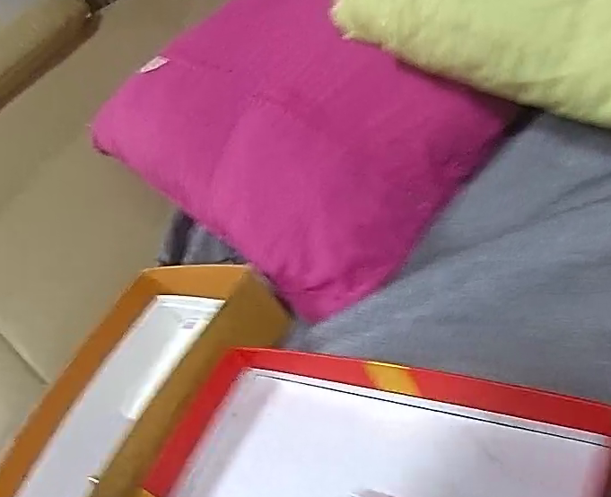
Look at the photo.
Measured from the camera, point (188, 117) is 49 cm away.
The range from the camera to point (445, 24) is 37 cm.
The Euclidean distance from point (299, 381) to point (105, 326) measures 26 cm.
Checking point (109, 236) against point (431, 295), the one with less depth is point (431, 295).
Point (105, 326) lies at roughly 52 cm from the camera.
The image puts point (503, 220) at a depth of 38 cm.
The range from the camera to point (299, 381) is 35 cm.
